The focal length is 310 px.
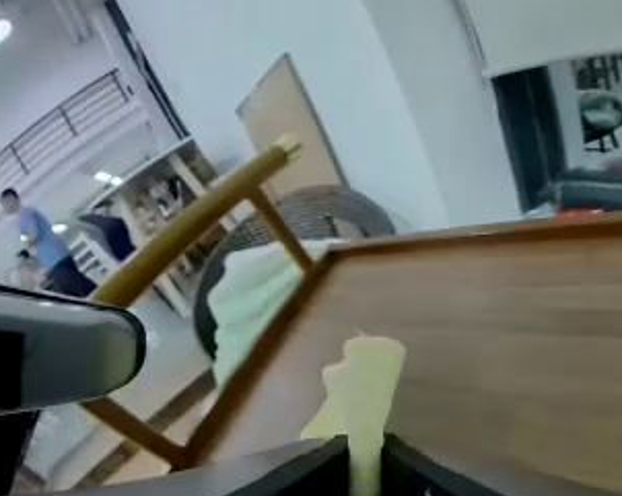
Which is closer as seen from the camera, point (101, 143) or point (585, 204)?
point (585, 204)

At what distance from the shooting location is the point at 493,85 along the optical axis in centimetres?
54.3

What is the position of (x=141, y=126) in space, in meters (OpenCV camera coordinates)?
(-2.964, -2.119, 5.126)

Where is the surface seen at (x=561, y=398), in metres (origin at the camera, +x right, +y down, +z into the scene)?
(0.116, 0.070, 0.107)

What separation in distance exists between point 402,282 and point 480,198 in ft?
1.52

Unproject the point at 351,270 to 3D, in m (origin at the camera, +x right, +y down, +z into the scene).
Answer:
(0.040, 0.022, 0.308)

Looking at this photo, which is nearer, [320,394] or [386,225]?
[320,394]

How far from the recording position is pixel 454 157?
21.56 inches

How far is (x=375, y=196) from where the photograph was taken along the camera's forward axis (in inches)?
30.71

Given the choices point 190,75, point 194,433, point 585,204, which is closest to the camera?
point 194,433

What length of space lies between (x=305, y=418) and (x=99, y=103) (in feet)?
21.02

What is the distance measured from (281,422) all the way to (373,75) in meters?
0.56

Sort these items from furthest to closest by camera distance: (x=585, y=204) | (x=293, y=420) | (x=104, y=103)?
(x=104, y=103) > (x=585, y=204) > (x=293, y=420)

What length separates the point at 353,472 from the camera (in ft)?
0.30

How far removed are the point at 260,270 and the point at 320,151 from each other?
37.3cm

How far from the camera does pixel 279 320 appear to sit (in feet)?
0.95

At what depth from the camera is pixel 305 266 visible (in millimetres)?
337

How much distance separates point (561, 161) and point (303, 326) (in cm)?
85.4

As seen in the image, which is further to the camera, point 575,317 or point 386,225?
point 386,225

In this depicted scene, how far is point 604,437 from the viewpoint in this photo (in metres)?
0.08

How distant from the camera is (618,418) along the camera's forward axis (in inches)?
3.22

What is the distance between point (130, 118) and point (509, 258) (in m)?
6.26

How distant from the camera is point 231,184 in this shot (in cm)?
29.1
